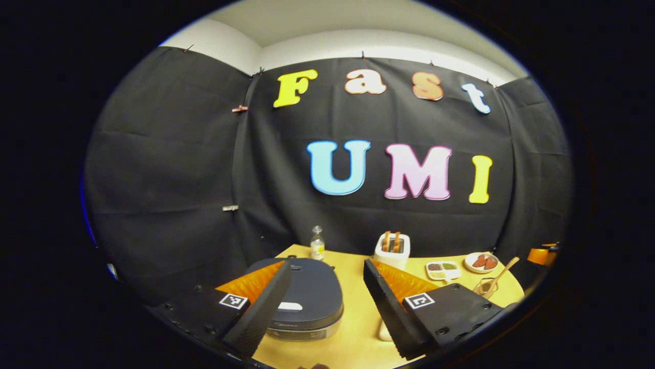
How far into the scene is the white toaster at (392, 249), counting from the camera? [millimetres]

499

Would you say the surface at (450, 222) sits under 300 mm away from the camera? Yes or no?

No.

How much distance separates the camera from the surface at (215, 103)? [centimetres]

71.7

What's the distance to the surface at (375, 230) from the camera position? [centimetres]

75.2

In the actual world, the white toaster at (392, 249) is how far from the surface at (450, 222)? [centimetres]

42.0

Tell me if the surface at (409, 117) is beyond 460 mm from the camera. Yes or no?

Yes.

